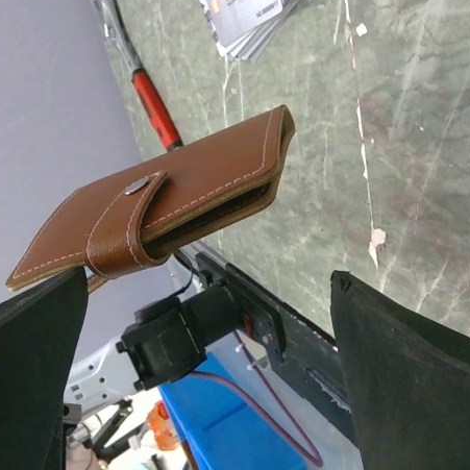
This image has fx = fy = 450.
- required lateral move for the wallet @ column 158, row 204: left
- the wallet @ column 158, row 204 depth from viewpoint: 15 centimetres
